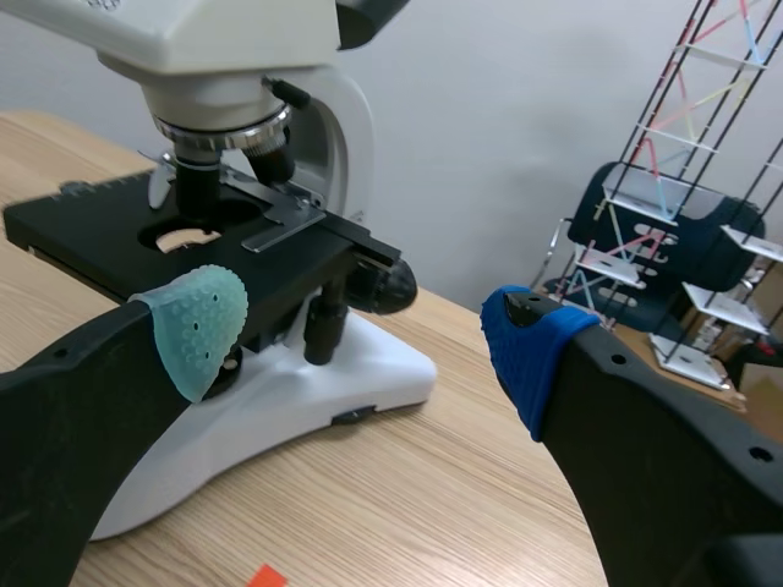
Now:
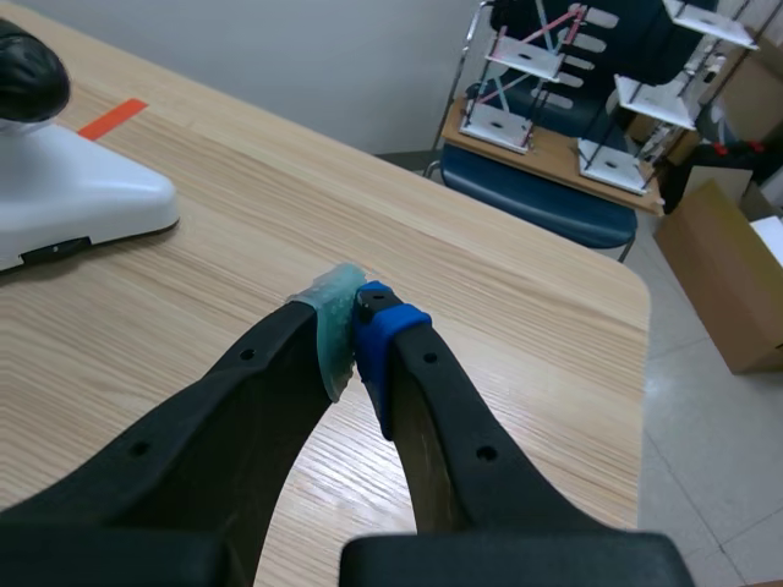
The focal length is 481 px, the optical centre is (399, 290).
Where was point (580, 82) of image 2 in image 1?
[644, 285]
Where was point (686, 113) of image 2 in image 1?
[756, 319]
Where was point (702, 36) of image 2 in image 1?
[756, 257]
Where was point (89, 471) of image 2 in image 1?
on the gripper
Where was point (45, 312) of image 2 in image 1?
[346, 470]
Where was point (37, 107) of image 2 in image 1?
[402, 307]
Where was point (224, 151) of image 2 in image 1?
[436, 336]
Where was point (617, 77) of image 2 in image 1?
[685, 285]
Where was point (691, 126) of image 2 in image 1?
[764, 331]
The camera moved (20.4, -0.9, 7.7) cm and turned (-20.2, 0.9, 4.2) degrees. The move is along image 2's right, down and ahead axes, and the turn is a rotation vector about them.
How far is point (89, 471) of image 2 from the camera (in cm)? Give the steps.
In image 1: it moves with the camera, so can't triangulate
Estimated depth ≈ 6.1 cm
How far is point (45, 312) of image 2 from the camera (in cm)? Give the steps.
In image 1: (346, 470)
Lens distortion: small
Without the rotation = (346, 470) rotated by (20.2, -0.9, -4.2) degrees = (348, 296)
Parallax in x = 348 - 45 = 303 px
Pixels from centre = 348 - 399 = -51 px
Depth = (focal length × move right - pixels from centre × move ahead) / parallax = (481 × 20.4 - (-51) × 7.7) / 303 = (9812.4 - (-392.7)) / 303 = 10205.1 / 303 = 33.7 cm
